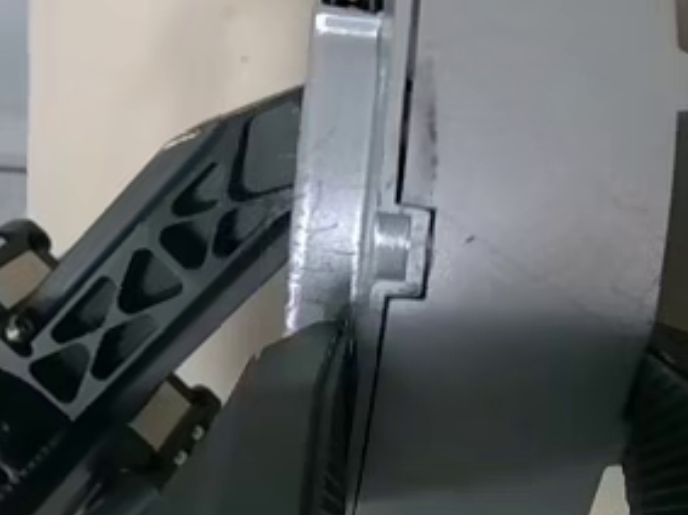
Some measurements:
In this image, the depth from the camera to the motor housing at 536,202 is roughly 8.3 centimetres.
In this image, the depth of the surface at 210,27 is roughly 31.6 centimetres.
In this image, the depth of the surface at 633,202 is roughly 8.3 centimetres.
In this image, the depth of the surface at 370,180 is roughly 8.8 centimetres.
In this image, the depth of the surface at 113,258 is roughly 15.2 centimetres.
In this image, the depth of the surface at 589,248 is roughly 8.4 centimetres.
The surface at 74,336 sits 15.6 centimetres from the camera.
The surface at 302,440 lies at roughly 7.0 centimetres from the camera.
